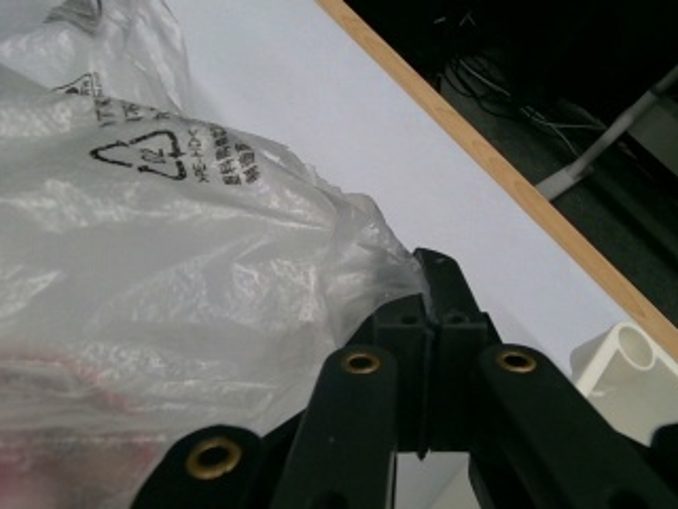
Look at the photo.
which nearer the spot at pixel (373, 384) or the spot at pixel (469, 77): spot at pixel (373, 384)
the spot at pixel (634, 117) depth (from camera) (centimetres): 130.5
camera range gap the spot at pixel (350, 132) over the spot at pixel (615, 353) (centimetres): 13.8
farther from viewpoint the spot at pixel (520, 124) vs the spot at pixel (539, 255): spot at pixel (520, 124)
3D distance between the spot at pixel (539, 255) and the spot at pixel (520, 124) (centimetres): 150.4
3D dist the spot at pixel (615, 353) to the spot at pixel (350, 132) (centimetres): 20.1
